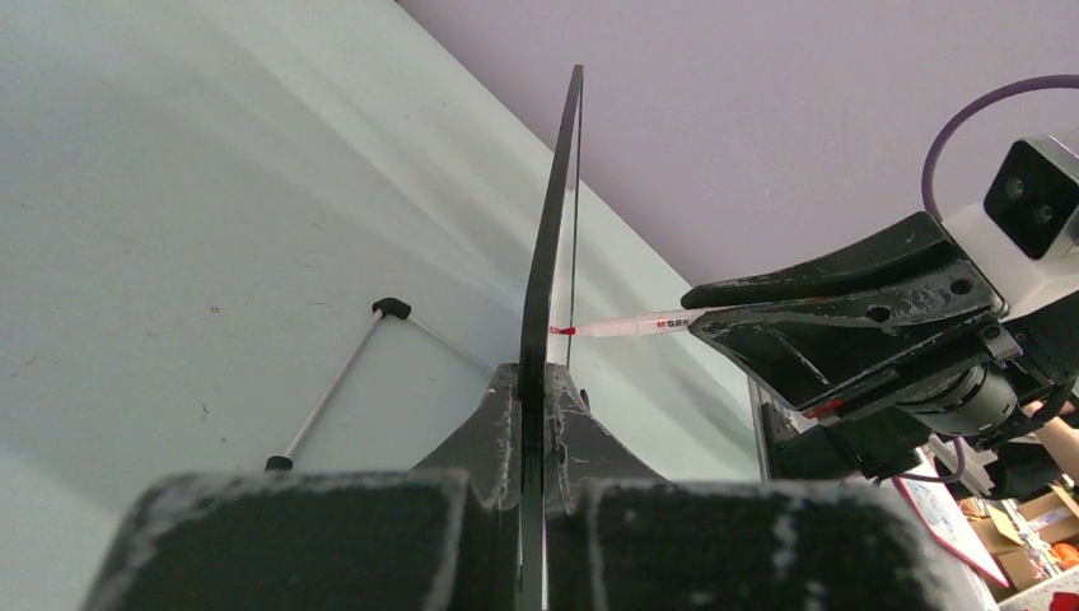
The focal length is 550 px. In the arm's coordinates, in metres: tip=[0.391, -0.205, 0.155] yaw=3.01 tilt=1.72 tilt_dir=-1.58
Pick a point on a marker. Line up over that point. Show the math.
Marker: pixel (653, 323)
Spot straight below the gripper: (310, 580)
Error right in the picture ≈ 0.078 m
Error up in the picture ≈ 0.091 m
Picture right, in the arm's axes = (cos(yaw), sin(yaw)) = (cos(3.01), sin(3.01)) = (-0.991, 0.131)
Picture up, in the arm's axes = (-sin(yaw), cos(yaw)) = (-0.131, -0.991)
Move = error right · picture right + error up · picture up = 0.078 · (-0.991, 0.131) + 0.091 · (-0.131, -0.991) = (-0.089, -0.080) m
New position = tip + move = (0.391, -0.205) + (-0.089, -0.080) = (0.302, -0.285) m
Distance to move = √((-0.089)² + (-0.080)²) = 0.120 m
Lined up already (within 0.02 m)? 0.120 ≥ 0.02, so no
